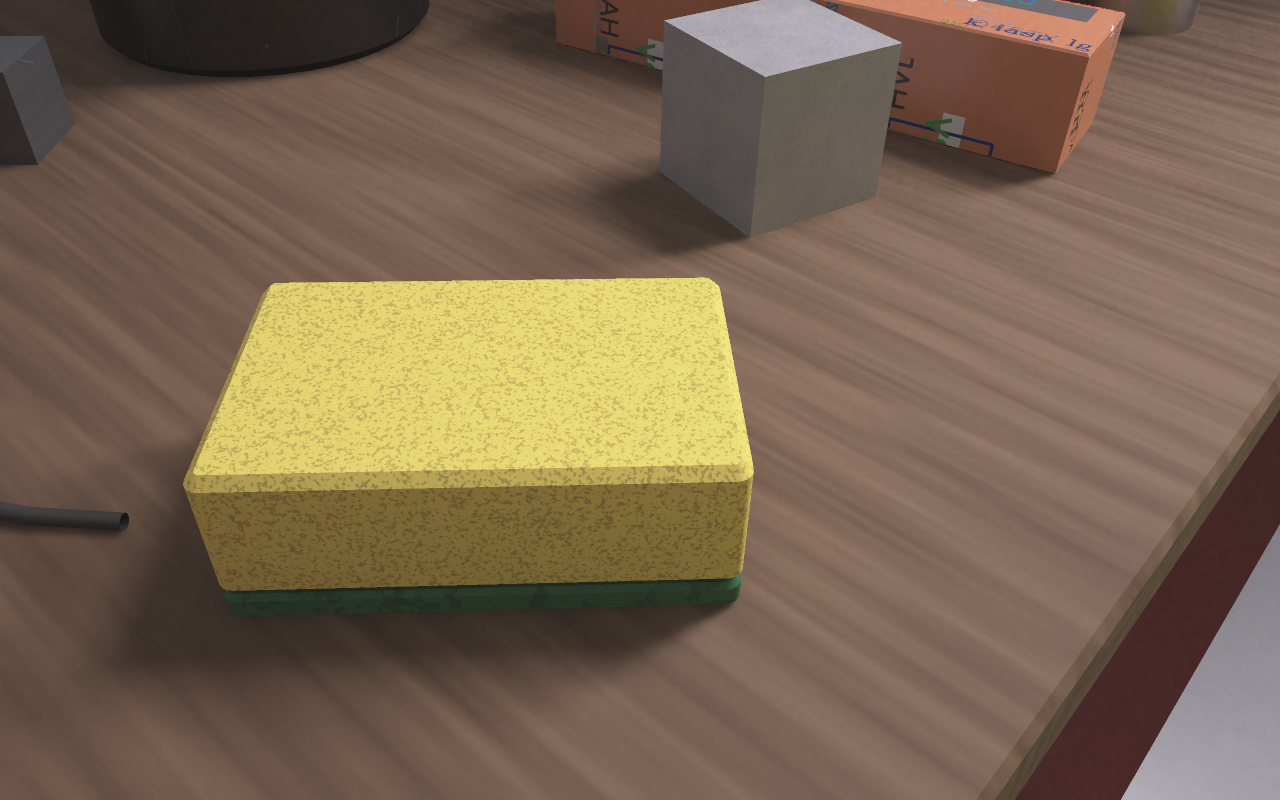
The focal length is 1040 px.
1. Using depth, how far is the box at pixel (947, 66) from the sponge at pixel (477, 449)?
approx. 225mm
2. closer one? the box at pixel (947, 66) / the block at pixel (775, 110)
the block
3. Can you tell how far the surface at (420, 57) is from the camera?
approx. 390mm
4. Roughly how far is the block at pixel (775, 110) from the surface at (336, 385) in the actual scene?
approx. 143mm
